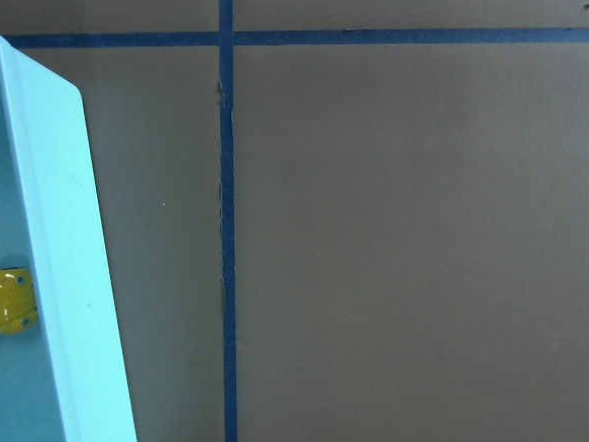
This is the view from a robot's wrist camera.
**How far from the camera would you say the point at column 24, row 280 is?**
35.2 cm

**Tell me if the point at column 297, row 60 is nearer to the camera than 25 cm.**
no

**The point at column 86, row 221 and the point at column 298, row 362: distance?**
18.8 cm

**Work out how far the point at column 409, row 333 is from the point at column 521, row 2.**
25.5 cm

